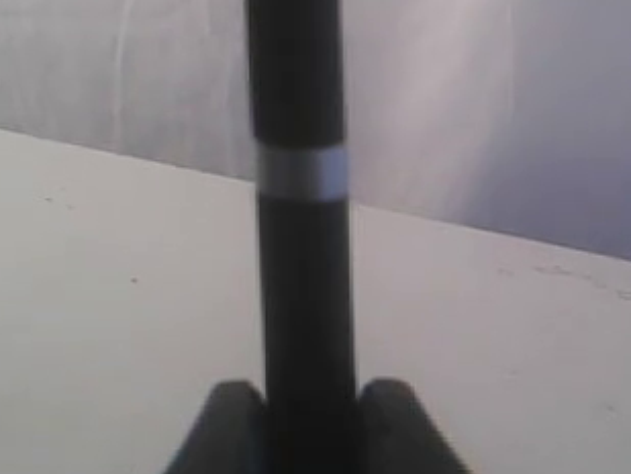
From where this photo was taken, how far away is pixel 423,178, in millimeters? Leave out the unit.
791
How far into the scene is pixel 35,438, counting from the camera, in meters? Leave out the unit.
0.53
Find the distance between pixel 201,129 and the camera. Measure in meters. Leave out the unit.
0.90
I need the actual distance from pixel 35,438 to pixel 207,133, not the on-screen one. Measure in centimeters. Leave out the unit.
42
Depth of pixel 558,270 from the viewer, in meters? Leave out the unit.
0.63
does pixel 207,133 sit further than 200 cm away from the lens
no
